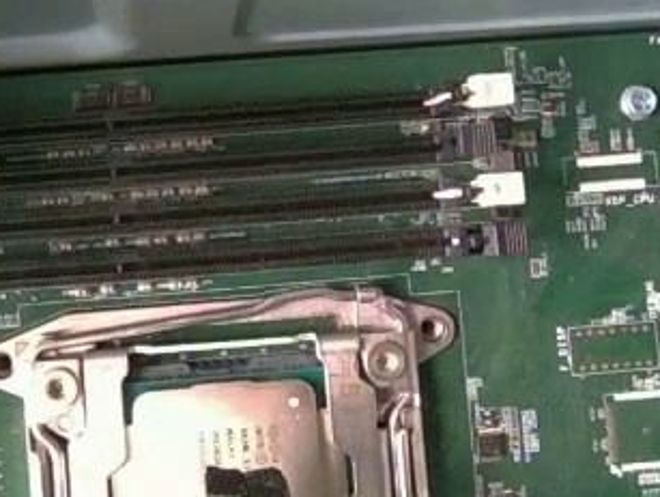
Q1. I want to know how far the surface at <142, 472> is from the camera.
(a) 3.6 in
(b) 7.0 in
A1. b

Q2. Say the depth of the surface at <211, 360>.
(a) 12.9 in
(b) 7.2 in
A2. b

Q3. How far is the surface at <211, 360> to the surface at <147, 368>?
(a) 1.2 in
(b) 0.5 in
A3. b

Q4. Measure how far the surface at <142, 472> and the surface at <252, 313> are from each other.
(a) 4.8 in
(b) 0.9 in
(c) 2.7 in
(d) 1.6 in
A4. d

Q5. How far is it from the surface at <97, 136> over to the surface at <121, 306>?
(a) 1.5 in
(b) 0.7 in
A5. a

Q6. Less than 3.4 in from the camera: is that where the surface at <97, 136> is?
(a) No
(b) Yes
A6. a

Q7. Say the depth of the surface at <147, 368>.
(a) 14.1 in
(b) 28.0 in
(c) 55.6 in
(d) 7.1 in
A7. d

